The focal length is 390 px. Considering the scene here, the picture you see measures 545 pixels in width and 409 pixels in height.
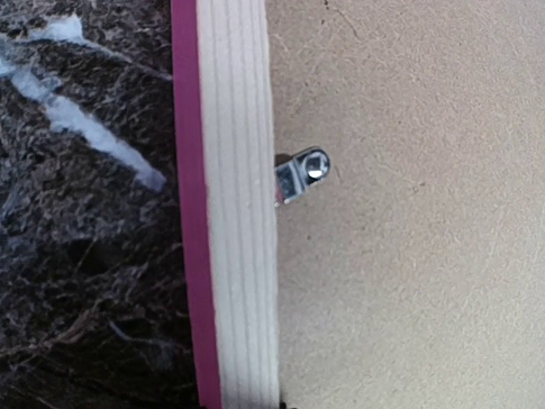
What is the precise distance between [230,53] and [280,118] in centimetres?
2.1

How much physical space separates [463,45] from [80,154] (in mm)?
116

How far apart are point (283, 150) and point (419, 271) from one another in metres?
0.06

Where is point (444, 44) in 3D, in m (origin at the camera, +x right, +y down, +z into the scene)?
(0.054, -0.049, 0.105)

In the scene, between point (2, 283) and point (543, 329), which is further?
point (543, 329)

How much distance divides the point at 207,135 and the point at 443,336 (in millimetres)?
109

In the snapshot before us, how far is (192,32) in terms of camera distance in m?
0.07

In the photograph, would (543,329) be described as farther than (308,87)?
Yes

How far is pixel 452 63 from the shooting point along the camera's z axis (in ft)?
0.35

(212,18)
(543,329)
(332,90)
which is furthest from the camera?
(543,329)

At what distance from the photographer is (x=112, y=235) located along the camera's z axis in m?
0.08

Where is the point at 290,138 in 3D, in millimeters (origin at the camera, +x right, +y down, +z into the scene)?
(4, -15, 86)

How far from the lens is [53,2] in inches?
2.58

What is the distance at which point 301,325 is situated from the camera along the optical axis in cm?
9.3

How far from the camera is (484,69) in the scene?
0.12 m

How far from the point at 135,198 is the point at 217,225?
22mm

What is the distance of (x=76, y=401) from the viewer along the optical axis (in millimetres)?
77

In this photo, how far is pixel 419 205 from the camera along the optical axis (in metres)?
0.11

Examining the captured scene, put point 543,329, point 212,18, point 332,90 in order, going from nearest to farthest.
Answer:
point 212,18
point 332,90
point 543,329

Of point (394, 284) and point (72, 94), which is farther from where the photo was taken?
point (394, 284)

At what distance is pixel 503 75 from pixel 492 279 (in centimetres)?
7.7

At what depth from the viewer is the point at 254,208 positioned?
2.91 inches

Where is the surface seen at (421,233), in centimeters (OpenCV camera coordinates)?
(4.4, 0.8, 10.8)
